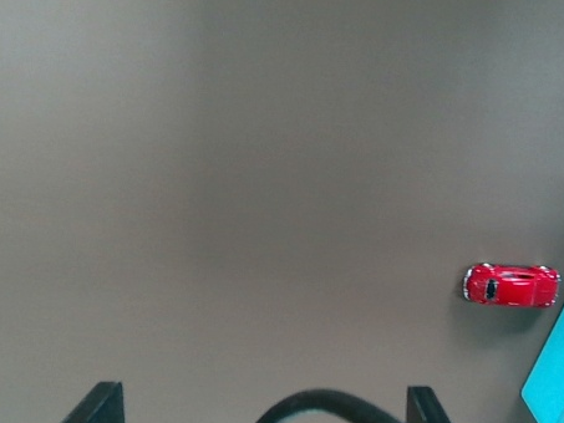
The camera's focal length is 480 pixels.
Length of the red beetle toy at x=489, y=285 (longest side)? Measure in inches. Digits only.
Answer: 3.8
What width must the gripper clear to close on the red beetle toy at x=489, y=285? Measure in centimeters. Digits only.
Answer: 4.2
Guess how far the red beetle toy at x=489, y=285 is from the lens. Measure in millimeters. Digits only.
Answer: 523
